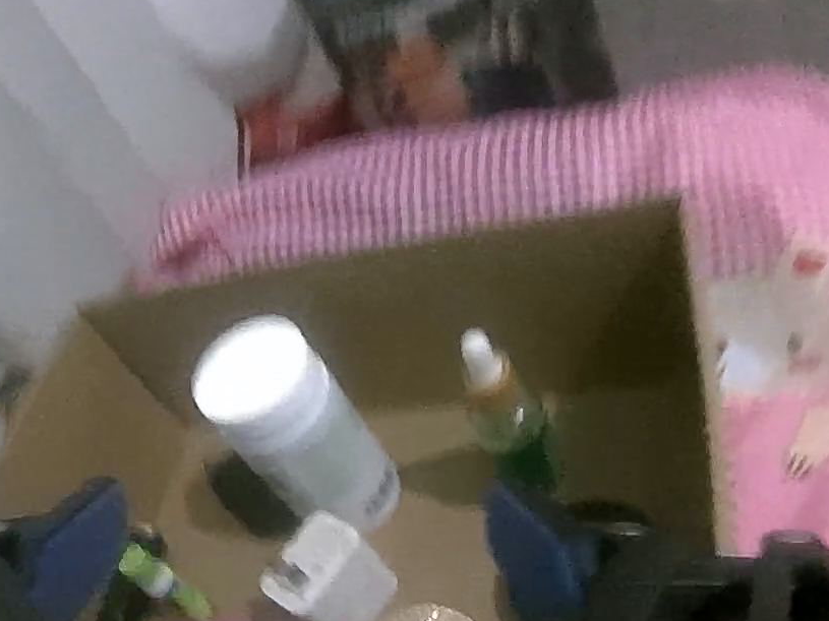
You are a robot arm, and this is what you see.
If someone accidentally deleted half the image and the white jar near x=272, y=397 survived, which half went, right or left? Right.
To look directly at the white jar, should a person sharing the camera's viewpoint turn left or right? Left.
